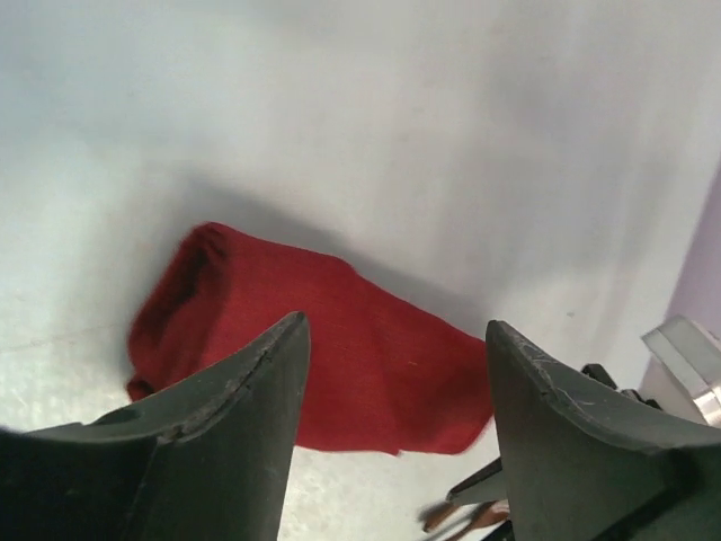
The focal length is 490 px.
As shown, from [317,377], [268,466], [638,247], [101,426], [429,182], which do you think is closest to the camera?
[101,426]

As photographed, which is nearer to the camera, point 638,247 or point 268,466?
point 268,466

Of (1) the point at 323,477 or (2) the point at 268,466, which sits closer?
(2) the point at 268,466

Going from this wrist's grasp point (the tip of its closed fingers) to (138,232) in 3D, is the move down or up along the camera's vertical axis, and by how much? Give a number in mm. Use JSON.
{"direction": "up", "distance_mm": 31}

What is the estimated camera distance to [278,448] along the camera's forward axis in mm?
111

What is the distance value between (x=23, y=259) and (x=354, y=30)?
0.15 metres

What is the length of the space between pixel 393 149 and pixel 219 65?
0.09 metres

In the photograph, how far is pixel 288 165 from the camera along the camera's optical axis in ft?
0.66

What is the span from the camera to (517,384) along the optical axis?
105mm

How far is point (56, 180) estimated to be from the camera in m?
0.15

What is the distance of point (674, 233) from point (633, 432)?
65.2cm

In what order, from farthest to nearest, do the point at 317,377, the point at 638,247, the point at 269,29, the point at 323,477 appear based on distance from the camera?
1. the point at 638,247
2. the point at 323,477
3. the point at 317,377
4. the point at 269,29

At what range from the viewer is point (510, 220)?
32.4cm

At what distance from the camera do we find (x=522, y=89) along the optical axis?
28.5 centimetres

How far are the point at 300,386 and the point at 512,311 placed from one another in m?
0.27

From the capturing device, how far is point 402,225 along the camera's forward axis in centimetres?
25.7

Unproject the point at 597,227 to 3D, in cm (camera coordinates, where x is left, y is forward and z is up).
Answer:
(-21.7, 42.4, 4.0)

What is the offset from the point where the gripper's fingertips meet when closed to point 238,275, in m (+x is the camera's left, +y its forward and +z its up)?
(0.055, 0.029, 0.017)

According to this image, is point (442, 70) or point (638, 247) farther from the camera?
point (638, 247)

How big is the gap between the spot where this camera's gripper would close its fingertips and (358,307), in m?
0.08

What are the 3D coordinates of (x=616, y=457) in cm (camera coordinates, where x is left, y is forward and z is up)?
(-3.1, 5.6, -2.3)

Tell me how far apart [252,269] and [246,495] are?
0.10 metres

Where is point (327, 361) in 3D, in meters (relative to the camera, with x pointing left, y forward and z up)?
(0.015, 0.225, -0.042)

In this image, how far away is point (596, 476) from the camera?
0.06 m

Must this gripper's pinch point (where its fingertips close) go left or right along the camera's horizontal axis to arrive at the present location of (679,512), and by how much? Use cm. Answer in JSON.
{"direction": "right", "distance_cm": 2.3}

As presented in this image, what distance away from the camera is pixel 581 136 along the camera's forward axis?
352 mm

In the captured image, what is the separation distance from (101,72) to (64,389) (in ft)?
0.35
